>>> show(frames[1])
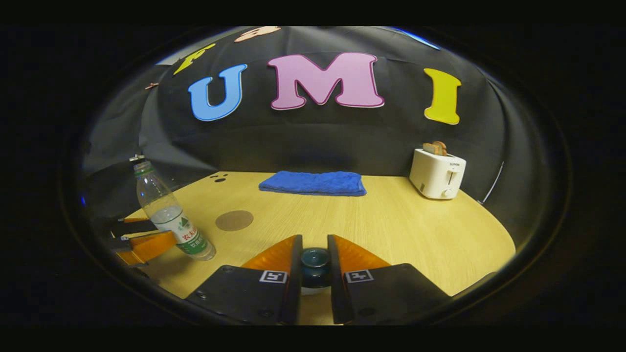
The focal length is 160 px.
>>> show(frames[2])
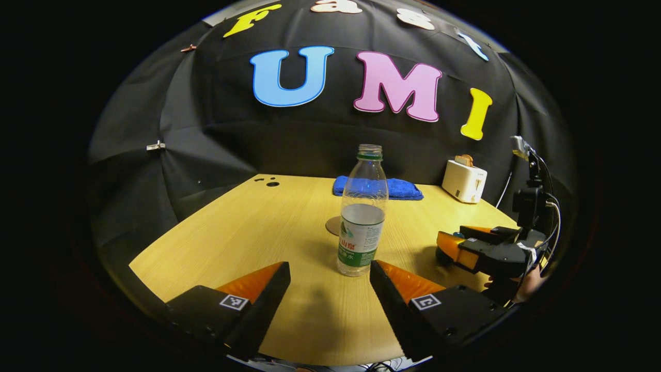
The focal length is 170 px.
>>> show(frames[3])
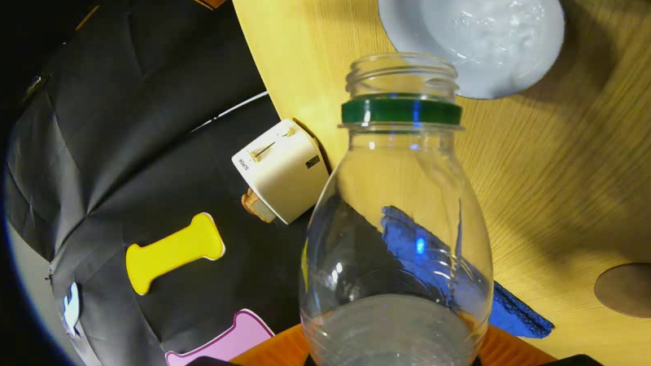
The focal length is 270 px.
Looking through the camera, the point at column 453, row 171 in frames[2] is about 55.7 cm away.
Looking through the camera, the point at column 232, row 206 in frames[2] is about 42.2 cm away.
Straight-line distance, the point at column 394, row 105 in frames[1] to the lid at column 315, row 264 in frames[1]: 56.0 cm.
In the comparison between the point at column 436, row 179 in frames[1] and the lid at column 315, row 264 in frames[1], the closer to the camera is the lid at column 315, row 264 in frames[1].
